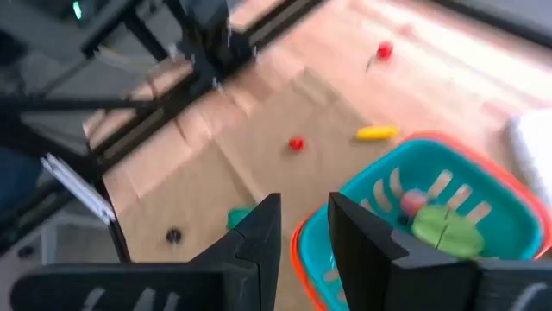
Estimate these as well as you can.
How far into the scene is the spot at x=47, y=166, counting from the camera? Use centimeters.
around 50.2 centimeters
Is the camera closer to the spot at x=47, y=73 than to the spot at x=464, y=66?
no
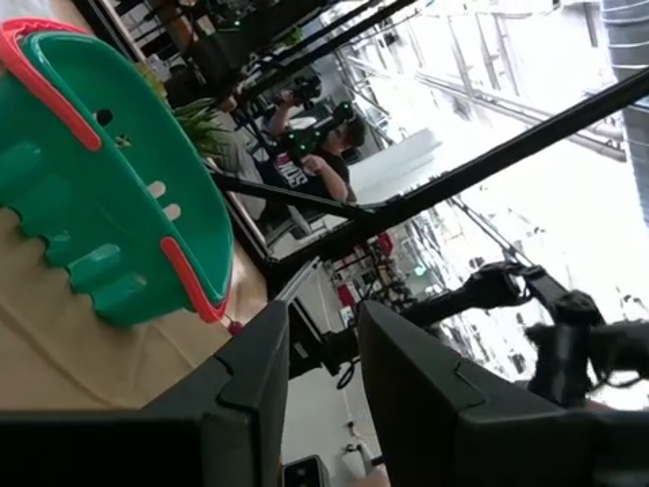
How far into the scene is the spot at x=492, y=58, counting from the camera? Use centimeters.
around 410.1 centimeters
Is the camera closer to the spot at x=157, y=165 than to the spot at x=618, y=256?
yes
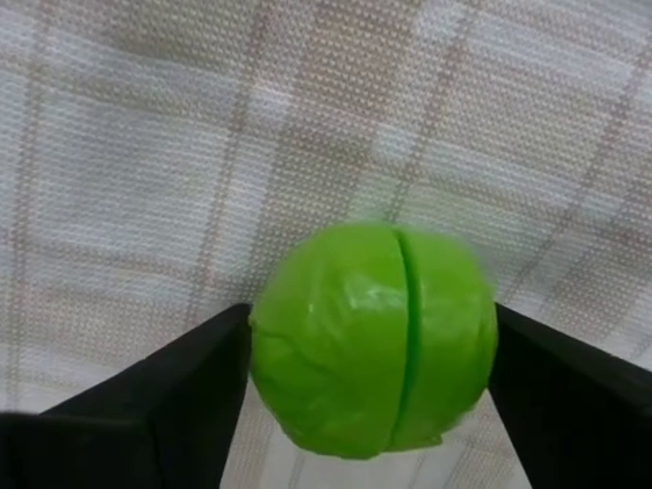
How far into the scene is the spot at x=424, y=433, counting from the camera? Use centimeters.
around 8.7 centimeters
